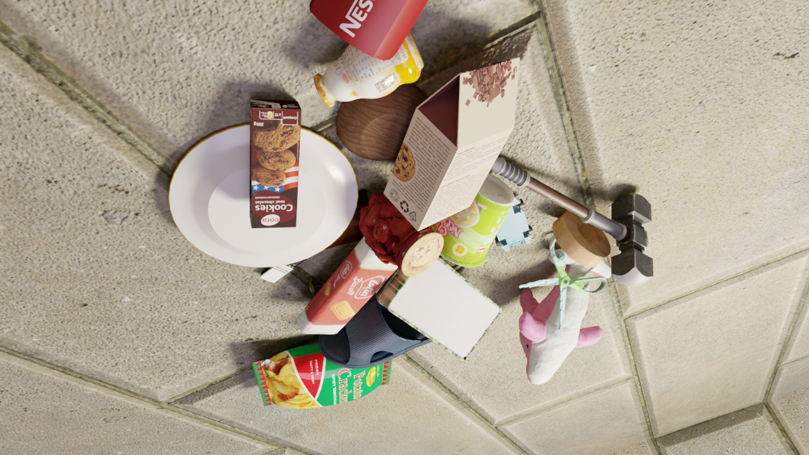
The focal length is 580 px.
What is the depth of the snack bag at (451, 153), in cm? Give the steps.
Edge pixels: (514, 58), (419, 229)
Actual span: about 22.5 cm
Span in the image = sqrt((514 - 419)^2 + (229 - 58)^2) = 196 px
Distance from the camera = focal length * actual span / span in the image = 580 * 22.5 / 196 = 66.6 cm
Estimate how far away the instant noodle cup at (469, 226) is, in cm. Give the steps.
Edge pixels: (444, 258), (513, 192)
Actual span: about 13.3 cm
Span in the image = sqrt((513 - 444)^2 + (258 - 192)^2) = 95 px
Distance from the camera = focal length * actual span / span in the image = 580 * 13.3 / 95 = 81.2 cm
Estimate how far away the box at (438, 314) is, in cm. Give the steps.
Edge pixels: (395, 273), (482, 337)
Actual span: about 17.3 cm
Span in the image = sqrt((482 - 395)^2 + (337 - 273)^2) = 108 px
Distance from the camera = focal length * actual span / span in the image = 580 * 17.3 / 108 = 92.9 cm
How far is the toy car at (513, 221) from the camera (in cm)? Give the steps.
Edge pixels: (522, 200), (498, 246)
Actual span: about 7.9 cm
Span in the image = sqrt((522 - 498)^2 + (246 - 200)^2) = 52 px
Distance from the camera = focal length * actual span / span in the image = 580 * 7.9 / 52 = 88.1 cm
